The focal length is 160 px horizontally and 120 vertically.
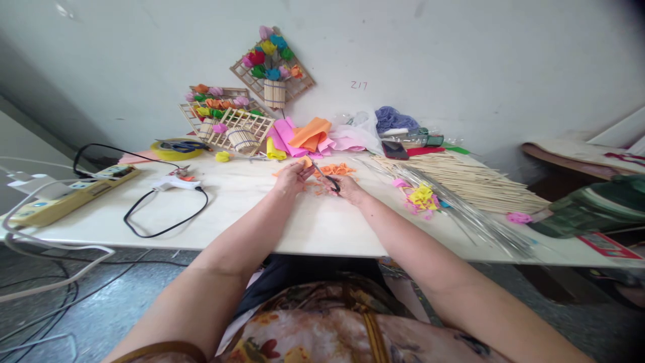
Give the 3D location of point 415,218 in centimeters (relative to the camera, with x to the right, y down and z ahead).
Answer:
(21.6, 11.1, 34.6)

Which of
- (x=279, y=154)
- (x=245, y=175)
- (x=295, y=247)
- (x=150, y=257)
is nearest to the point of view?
(x=295, y=247)

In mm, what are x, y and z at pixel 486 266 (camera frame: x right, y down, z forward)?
(1176, 798, 1091)

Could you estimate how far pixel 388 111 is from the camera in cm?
62.2

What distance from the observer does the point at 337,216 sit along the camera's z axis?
33.5 cm

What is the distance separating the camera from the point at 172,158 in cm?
49.1

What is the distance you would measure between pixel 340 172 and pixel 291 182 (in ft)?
0.591

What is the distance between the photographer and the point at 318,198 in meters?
0.382

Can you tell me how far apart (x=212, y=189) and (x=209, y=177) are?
6.9cm

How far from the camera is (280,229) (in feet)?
0.912

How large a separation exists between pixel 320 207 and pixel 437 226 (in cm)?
25.2

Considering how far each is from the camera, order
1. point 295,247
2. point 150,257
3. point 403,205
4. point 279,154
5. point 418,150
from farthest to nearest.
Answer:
point 150,257
point 418,150
point 279,154
point 403,205
point 295,247

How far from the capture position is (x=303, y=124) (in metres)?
0.707

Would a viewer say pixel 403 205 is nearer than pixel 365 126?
Yes

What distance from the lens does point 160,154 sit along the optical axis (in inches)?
18.93

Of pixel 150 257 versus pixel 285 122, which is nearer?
pixel 285 122

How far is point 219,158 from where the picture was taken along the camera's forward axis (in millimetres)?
485

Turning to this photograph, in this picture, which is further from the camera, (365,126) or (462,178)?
(365,126)

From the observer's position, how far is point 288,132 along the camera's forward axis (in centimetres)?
61.7

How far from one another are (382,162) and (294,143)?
1.030ft

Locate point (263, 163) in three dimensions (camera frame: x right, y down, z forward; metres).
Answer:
(-0.171, -0.069, 0.508)

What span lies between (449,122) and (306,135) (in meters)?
0.670

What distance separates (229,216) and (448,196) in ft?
1.659
